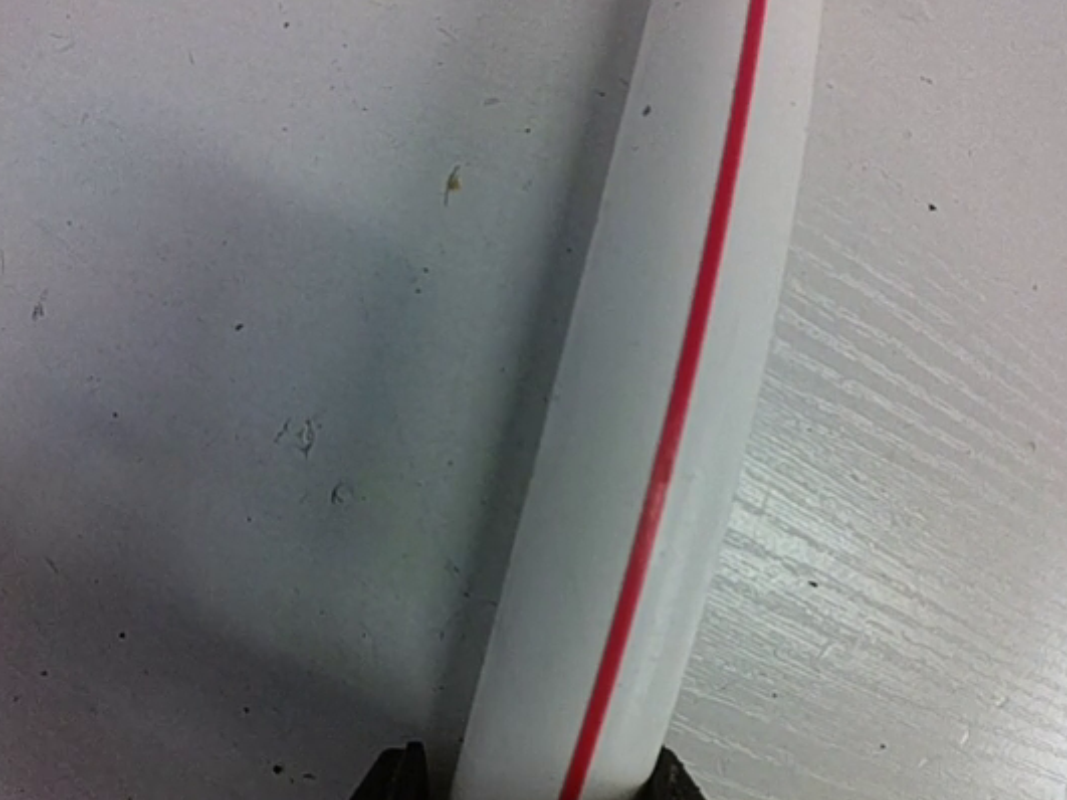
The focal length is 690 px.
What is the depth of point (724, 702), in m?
0.096
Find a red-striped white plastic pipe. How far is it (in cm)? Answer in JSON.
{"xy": [623, 515], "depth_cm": 8.6}
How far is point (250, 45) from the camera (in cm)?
9.4
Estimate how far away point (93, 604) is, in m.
0.092
